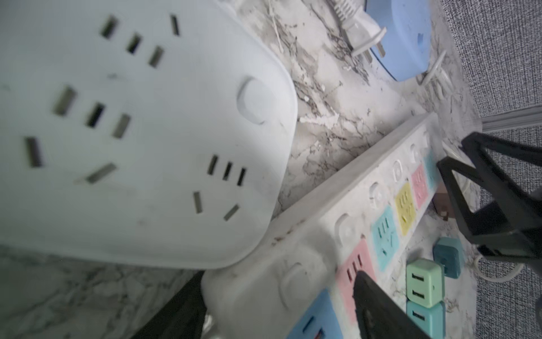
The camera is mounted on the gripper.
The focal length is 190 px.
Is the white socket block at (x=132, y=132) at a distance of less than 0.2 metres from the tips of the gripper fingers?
yes

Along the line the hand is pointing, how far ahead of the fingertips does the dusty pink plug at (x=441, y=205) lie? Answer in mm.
172

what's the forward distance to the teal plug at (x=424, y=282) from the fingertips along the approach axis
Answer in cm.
7.8

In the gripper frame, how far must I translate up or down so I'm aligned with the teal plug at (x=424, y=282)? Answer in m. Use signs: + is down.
+0.114

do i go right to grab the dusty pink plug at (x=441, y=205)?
yes

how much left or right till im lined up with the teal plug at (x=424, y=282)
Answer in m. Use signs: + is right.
+0.168

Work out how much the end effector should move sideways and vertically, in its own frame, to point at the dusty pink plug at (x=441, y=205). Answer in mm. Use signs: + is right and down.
+249, +83

